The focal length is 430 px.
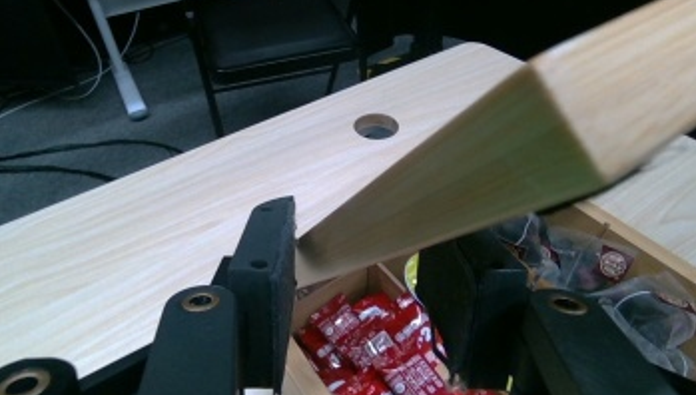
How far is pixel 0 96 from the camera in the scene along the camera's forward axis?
1736 millimetres

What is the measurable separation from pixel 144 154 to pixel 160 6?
990 mm

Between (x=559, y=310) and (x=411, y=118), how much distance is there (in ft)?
1.506

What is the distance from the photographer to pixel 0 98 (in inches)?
68.00

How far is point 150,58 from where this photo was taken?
1984 mm

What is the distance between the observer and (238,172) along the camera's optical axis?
1.428 ft

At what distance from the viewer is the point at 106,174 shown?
4.593 ft

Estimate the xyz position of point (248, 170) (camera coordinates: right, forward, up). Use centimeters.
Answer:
(-10.2, 43.7, 2.7)

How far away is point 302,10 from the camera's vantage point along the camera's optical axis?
4.136ft

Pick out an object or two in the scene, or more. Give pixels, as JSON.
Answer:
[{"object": "lid", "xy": [539, 144]}]

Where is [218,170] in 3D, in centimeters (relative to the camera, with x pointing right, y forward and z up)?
(-13.3, 43.7, 2.7)

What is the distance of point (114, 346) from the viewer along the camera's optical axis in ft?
0.976

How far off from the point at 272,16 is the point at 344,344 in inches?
46.49

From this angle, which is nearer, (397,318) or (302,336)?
(397,318)

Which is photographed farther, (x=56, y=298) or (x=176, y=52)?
(x=176, y=52)

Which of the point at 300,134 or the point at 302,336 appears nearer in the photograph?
the point at 302,336

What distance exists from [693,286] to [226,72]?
103.4cm

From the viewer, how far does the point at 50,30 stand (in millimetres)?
1430
